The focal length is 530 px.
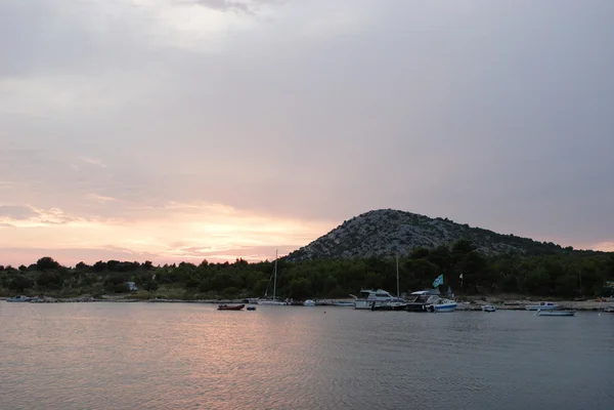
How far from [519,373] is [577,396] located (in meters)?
7.12

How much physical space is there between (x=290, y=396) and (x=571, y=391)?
1775 cm

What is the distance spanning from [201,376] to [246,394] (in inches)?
277

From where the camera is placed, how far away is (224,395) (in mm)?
32531

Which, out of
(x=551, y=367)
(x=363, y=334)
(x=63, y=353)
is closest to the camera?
(x=551, y=367)

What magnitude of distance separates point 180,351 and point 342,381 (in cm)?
2187

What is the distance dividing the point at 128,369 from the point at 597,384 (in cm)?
3374

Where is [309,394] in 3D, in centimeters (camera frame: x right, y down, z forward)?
(16, 1171, 3259)

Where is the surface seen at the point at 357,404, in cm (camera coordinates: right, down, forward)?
(289, 1136, 2998)

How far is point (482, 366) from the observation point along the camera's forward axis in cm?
4181

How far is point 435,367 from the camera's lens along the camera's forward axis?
135ft

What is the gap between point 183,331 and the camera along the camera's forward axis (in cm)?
7050

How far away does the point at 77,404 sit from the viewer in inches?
1184

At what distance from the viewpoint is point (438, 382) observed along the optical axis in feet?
117

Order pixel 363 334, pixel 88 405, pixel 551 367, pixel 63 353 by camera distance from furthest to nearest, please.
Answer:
pixel 363 334
pixel 63 353
pixel 551 367
pixel 88 405

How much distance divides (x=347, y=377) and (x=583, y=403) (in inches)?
590

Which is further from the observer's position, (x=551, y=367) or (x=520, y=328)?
(x=520, y=328)

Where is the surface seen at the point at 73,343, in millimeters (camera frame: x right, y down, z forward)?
(-25238, 14966, 56719)

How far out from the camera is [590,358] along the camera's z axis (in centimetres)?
4594

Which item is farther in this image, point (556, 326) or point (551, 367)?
point (556, 326)

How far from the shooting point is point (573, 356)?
155 feet

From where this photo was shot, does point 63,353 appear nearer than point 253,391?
No

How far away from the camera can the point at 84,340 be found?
59.6 meters
